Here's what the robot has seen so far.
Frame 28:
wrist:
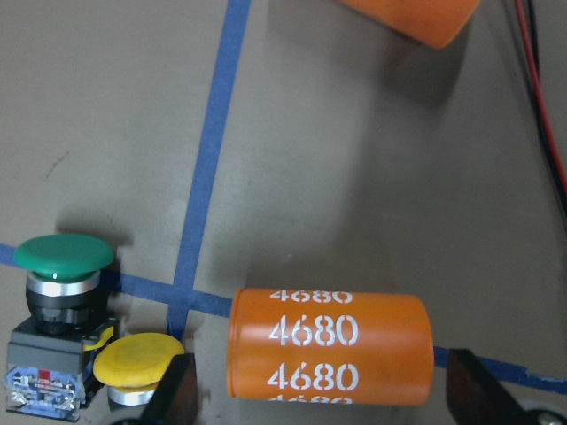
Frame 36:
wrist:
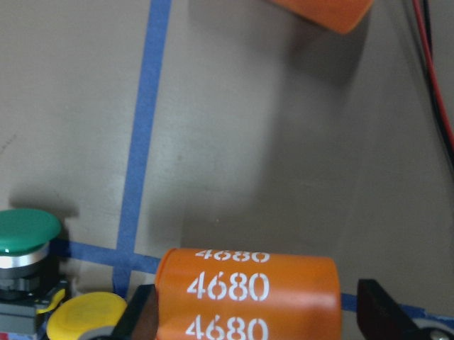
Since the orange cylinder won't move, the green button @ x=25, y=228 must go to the right in the image to meet it.
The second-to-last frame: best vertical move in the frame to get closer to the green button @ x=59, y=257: up
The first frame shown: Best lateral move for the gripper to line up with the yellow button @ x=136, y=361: left.
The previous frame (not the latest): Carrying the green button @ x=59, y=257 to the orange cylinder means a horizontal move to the right in the frame.
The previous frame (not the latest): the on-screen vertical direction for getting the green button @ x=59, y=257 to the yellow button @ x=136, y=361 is down
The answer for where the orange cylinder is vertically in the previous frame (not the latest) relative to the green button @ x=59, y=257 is down.
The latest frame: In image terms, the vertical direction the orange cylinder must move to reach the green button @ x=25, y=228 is up.
